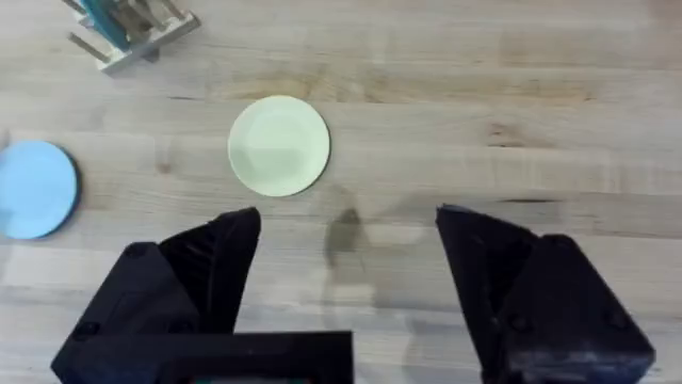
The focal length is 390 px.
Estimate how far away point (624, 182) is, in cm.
41.1
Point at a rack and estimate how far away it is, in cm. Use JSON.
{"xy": [127, 26], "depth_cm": 41.8}
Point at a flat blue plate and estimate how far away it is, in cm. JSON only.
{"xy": [34, 187], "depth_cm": 45.2}
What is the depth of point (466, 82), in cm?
43.4
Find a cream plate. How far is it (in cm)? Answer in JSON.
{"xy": [278, 144], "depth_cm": 43.6}
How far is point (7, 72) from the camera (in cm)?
47.5
